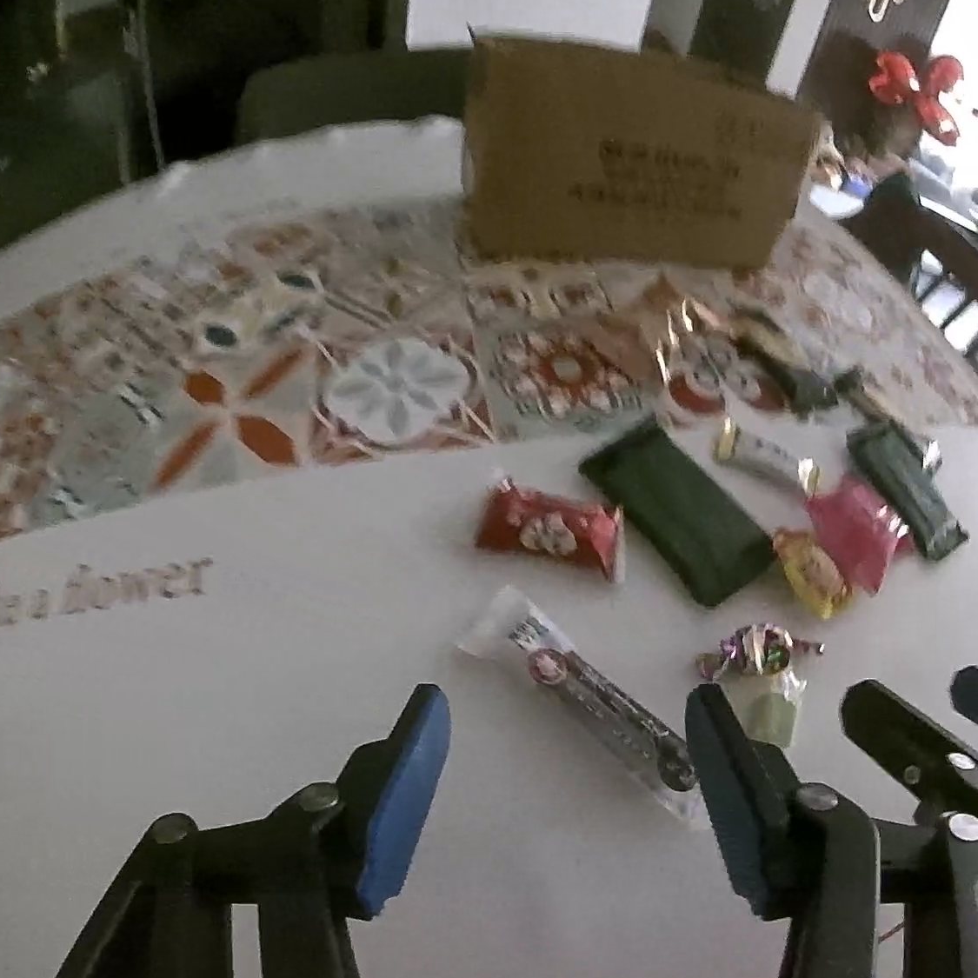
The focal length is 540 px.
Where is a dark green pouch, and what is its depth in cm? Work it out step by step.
Position in the image: (683, 512)
Edge pixels: (617, 439), (746, 584)
Apparent span = √((746 − 617)² + (584 − 439)²) = 194 px
Real span ≈ 8.6 cm
Distance = focal length × real span ÷ apparent span = 540 × 8.6 ÷ 194 = 23.9 cm
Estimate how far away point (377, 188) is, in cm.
37.0
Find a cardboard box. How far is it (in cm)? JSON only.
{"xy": [596, 150], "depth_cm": 25.6}
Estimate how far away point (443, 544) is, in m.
0.21
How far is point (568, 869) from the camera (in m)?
0.16
